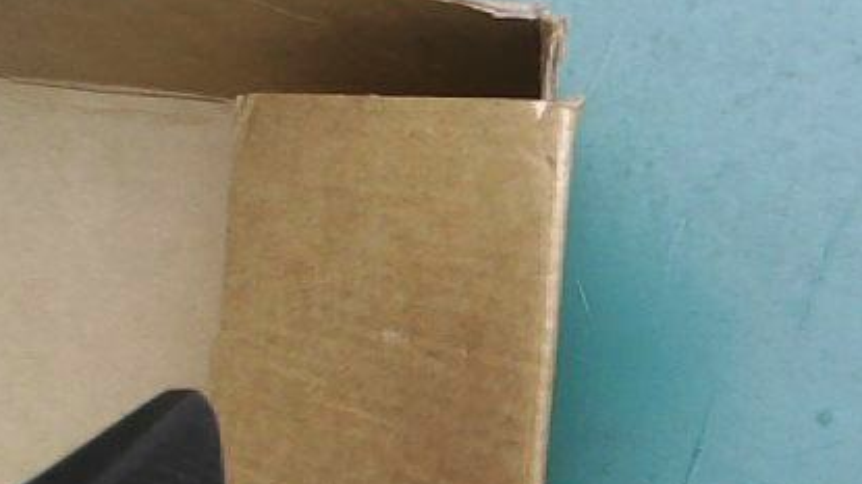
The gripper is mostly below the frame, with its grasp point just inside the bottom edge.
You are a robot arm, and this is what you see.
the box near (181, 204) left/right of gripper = left
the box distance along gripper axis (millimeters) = 176
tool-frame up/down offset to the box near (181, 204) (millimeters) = down by 34
